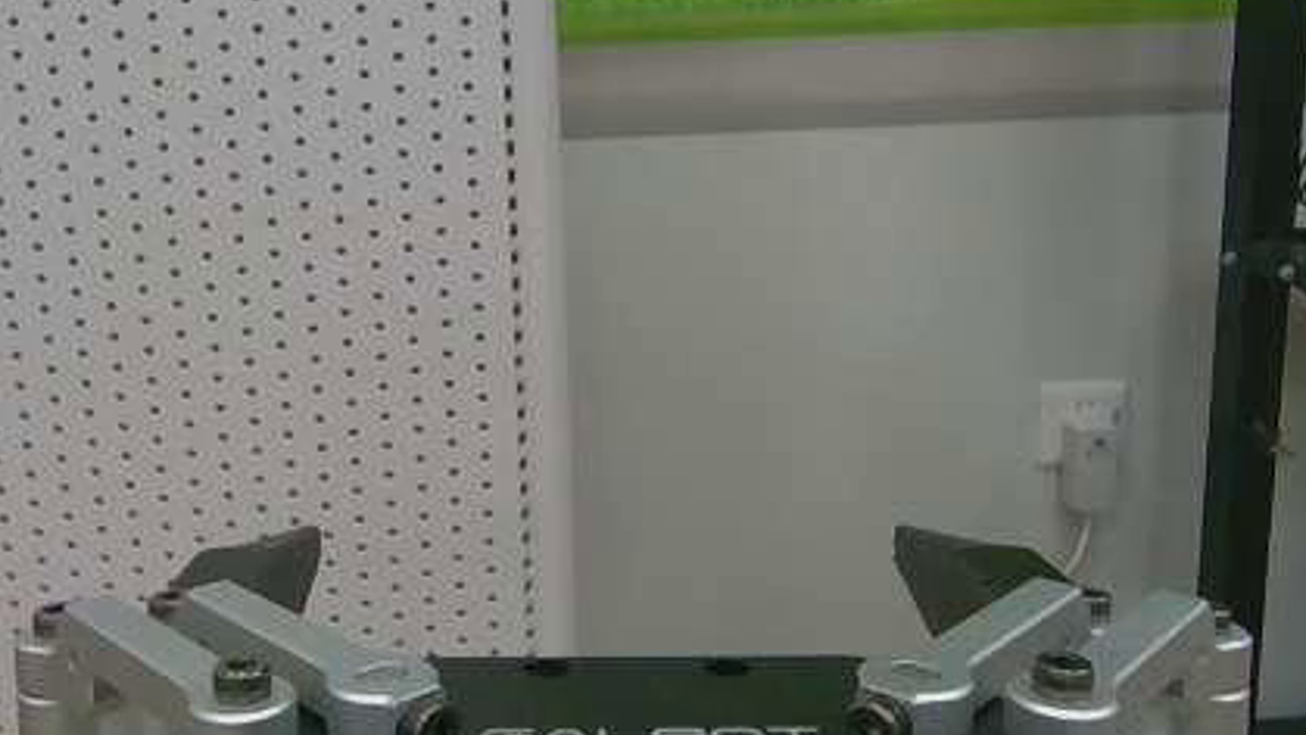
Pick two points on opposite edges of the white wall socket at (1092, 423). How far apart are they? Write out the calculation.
Real size ~ 8.0 cm
Opposite edges: (1039, 423), (1123, 423)
Apparent size = 1123 - 1039 = 84 px
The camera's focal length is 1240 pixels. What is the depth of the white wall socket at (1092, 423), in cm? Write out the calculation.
Depth = focal length * real size / apparent size = 1240 * 8.0 / 84 = 118.1 cm
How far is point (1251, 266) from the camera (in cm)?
102.9
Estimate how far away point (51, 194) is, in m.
0.616
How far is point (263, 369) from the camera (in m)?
0.635
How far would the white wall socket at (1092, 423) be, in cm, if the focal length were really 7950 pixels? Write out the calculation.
Depth = focal length * real size / apparent size = 7950 * 8.0 / 84 = 757.1 cm
